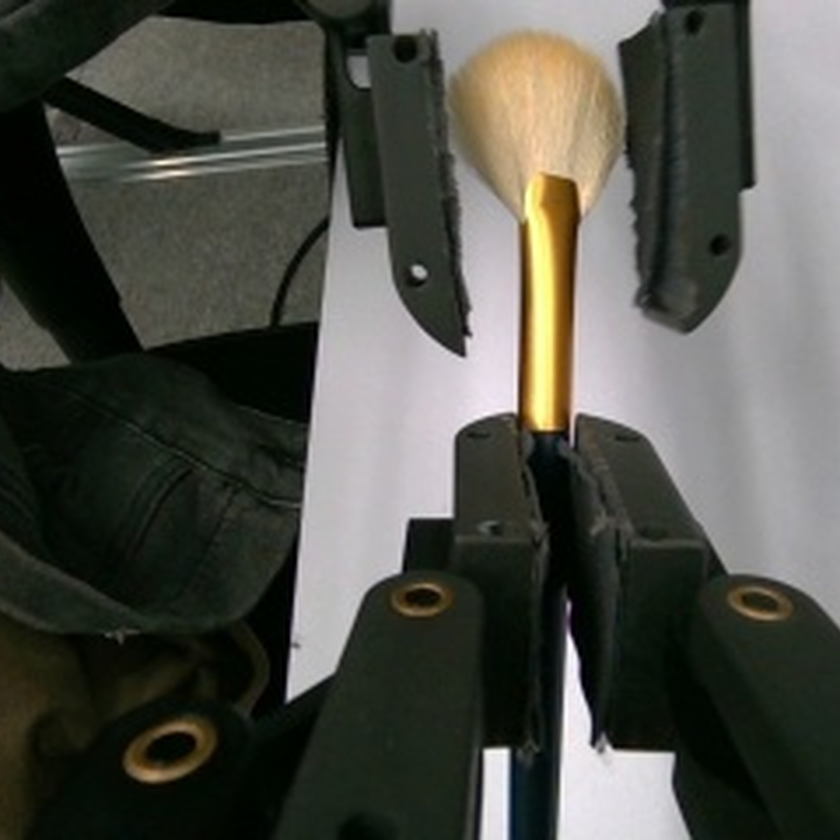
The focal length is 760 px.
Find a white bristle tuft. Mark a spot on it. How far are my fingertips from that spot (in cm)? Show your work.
Where the fingertips would meet: at (528, 464), depth: about 11.2 cm
White bristle tuft: at (533, 96), depth: about 8.5 cm
Ahead = object depth - fingertip depth = 8.5 - 11.2 = -2.7 cm
Right of the fingertips: about -0.2 cm
Down from the fingertips: about -4.3 cm
Total distance = sqrt(ahead^2 + right^2 + down^2) = sqrt((-2.7)^2 + (-0.2)^2 + (-4.3)^2) = 5.1 cm
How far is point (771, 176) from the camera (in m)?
0.269
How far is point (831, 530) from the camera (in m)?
0.210
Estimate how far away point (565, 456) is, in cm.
9.4
